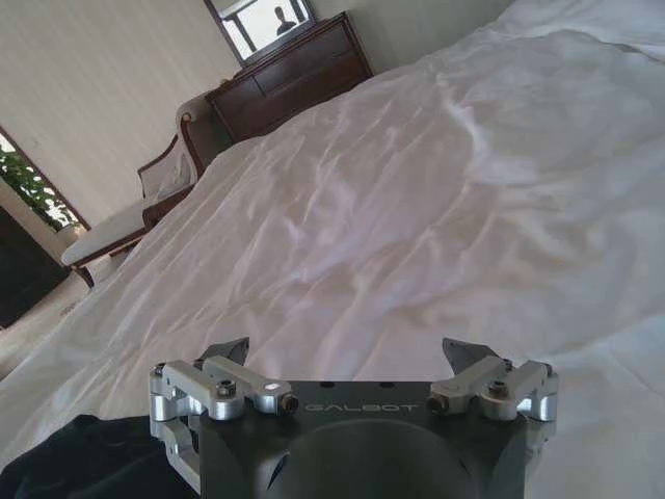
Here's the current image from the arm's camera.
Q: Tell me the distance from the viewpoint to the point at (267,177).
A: Approx. 91.1 cm.
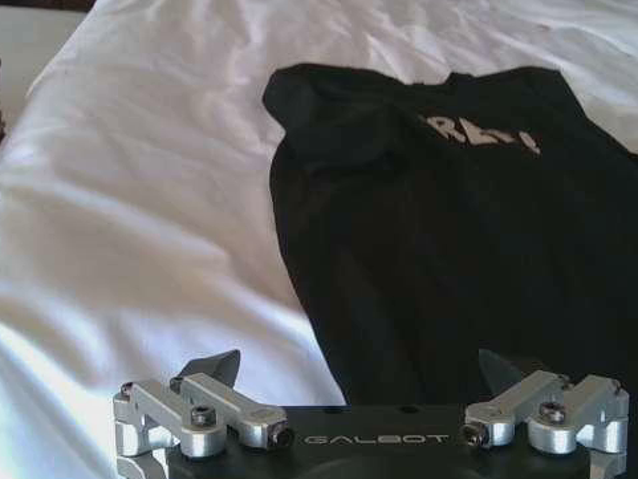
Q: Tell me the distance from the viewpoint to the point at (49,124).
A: Approx. 41.8 cm.
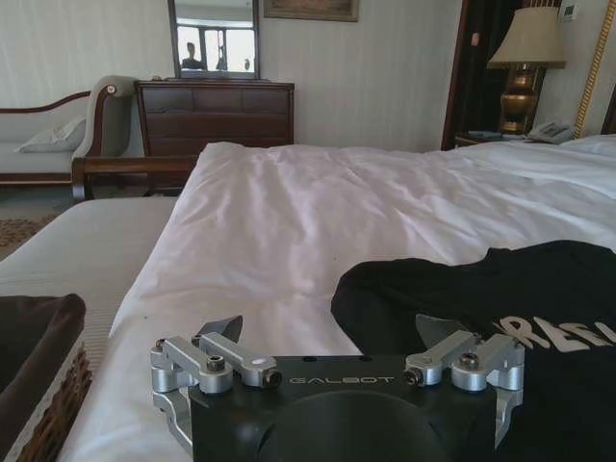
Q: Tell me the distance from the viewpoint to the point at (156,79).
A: Approx. 276.3 cm.
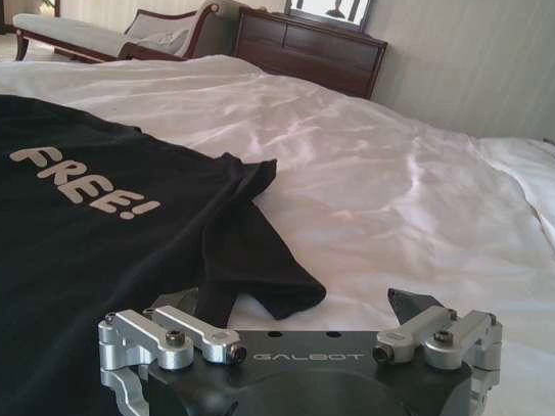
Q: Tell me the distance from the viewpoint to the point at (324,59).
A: Approx. 296.9 cm.
